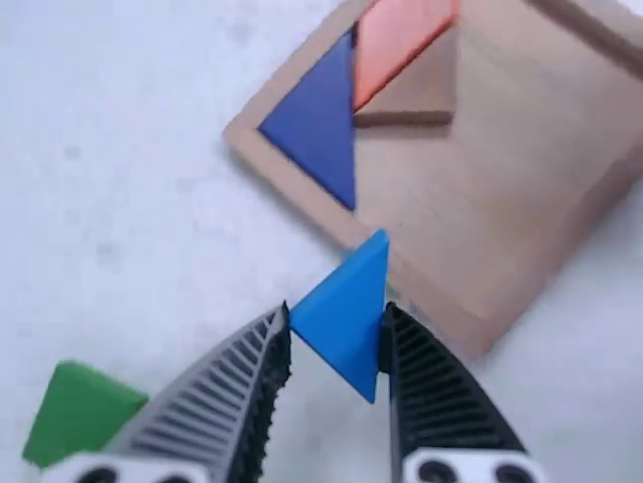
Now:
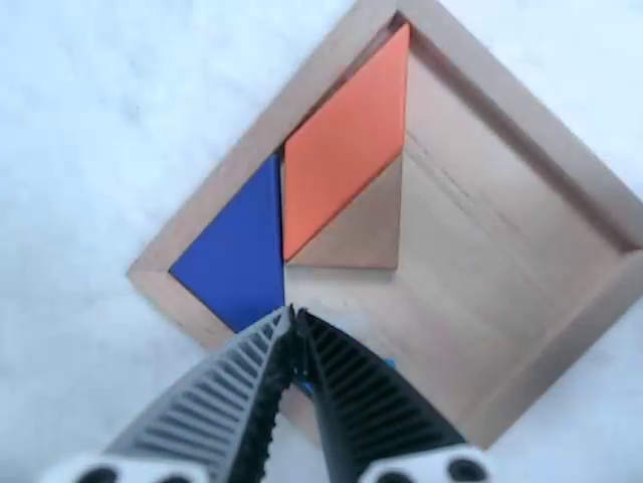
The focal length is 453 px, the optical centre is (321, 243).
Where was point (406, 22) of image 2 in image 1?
out of view
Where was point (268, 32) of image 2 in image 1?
out of view
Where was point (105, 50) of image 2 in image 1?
out of view
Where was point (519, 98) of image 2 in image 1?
out of view
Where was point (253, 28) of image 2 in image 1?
out of view
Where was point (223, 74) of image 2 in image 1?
out of view
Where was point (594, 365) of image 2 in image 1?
out of view
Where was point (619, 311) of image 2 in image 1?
out of view
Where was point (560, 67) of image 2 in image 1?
out of view
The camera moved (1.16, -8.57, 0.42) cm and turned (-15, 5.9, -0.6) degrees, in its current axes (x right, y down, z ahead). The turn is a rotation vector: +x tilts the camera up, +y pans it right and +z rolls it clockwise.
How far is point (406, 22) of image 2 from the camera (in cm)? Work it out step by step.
Same point in image 1: out of view, so can't triangulate
Depth by eye: about 13.0 cm
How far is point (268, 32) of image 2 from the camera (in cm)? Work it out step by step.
Same point in image 1: out of view, so can't triangulate
Depth by eye: about 13.6 cm
